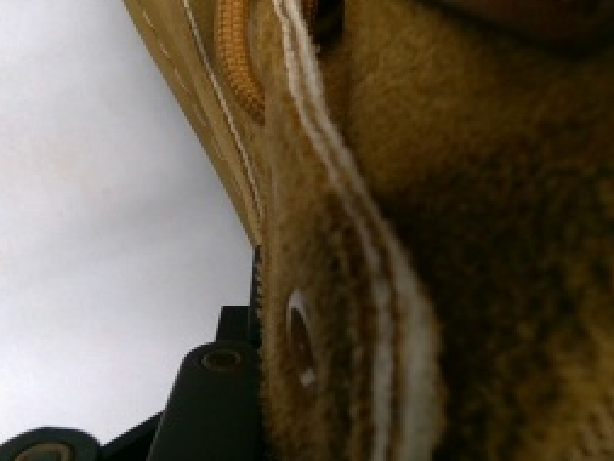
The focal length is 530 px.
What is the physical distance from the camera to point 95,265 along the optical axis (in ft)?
0.586

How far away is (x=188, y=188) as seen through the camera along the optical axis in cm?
17.8

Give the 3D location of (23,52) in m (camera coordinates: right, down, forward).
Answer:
(-0.092, -0.058, 0.169)

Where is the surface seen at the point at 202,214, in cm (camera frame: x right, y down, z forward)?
(-3.6, -0.5, 17.9)

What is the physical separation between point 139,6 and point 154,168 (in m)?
0.052

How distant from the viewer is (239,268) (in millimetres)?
182

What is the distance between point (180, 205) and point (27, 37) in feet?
0.236

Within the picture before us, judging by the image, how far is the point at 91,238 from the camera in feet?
0.582

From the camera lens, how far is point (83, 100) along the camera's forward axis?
6.78 inches

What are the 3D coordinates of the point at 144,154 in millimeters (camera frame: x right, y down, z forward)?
(-55, -26, 176)

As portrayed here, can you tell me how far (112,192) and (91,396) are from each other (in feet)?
0.241

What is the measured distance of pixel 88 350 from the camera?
0.181 metres

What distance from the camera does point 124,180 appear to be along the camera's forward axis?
0.177 m

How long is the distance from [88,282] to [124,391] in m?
0.041

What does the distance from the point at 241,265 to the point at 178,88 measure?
62 mm

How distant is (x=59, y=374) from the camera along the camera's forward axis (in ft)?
0.595

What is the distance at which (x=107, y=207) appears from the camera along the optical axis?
6.96 inches
